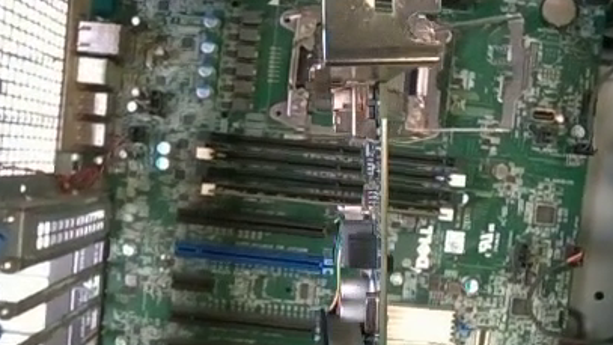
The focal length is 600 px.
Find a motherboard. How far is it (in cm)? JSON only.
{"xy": [237, 160], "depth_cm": 35.3}
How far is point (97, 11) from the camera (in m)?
0.34
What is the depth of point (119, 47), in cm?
32.7
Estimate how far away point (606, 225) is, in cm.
36.6
